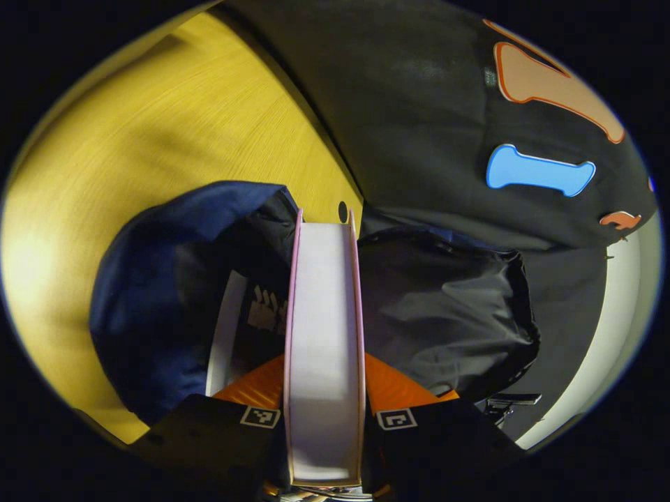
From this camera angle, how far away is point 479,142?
0.29m

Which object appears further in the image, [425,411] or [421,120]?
[421,120]

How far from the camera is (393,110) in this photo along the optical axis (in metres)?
0.29

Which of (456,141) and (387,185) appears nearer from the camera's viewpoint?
(456,141)

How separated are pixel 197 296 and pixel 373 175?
0.47m

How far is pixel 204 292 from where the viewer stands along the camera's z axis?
132 millimetres

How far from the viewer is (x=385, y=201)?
0.60m

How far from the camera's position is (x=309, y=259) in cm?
12.8

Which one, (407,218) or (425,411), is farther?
(407,218)

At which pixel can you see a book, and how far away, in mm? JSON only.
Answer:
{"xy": [324, 335], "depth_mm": 105}

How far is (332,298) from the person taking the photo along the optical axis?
0.12 meters

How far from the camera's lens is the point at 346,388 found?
0.09 metres

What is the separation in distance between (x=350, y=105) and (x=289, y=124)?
0.346 ft

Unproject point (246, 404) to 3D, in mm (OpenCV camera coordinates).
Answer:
(-38, 76, 70)

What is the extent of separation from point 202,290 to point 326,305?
88 millimetres

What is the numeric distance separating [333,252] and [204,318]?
10.3 cm

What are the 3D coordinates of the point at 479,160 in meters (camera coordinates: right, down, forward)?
(0.285, -0.204, 0.338)

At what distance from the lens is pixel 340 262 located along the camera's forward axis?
0.13 metres
